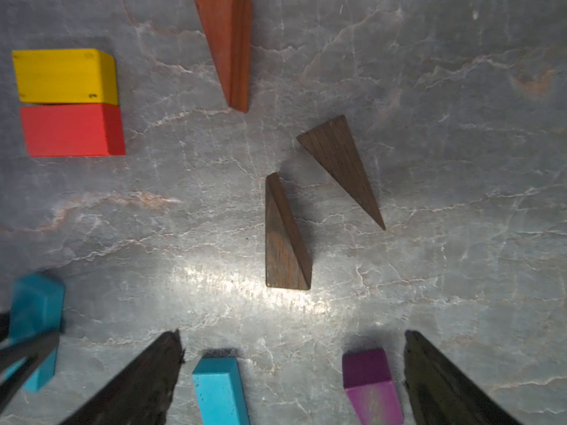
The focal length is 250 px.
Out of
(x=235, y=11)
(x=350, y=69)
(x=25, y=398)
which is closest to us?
(x=235, y=11)

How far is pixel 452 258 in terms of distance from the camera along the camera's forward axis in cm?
15.9

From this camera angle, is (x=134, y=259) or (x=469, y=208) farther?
(x=134, y=259)

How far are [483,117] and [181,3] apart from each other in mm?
189

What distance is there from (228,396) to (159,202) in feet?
0.451

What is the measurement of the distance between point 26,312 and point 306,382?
21.7cm

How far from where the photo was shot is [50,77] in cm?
15.7

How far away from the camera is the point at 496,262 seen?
156 millimetres

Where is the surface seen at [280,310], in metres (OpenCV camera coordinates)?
(-0.002, 0.065, 0.183)

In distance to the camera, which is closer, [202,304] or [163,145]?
[163,145]

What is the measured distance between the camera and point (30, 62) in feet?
0.516

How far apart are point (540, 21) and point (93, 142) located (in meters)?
0.263

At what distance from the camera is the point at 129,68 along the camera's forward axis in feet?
0.538

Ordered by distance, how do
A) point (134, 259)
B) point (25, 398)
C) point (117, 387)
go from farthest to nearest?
point (25, 398), point (134, 259), point (117, 387)

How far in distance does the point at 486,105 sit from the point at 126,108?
0.727 ft

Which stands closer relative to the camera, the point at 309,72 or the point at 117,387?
the point at 117,387

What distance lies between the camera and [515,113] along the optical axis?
139mm

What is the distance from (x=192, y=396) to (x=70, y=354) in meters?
0.109

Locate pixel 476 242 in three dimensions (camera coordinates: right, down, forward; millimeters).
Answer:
(119, 17, 155)

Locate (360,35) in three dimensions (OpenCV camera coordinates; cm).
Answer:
(4.4, -9.4, 14.2)

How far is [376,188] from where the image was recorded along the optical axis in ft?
0.516

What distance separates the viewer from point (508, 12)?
0.130 meters

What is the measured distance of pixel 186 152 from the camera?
17.0 cm
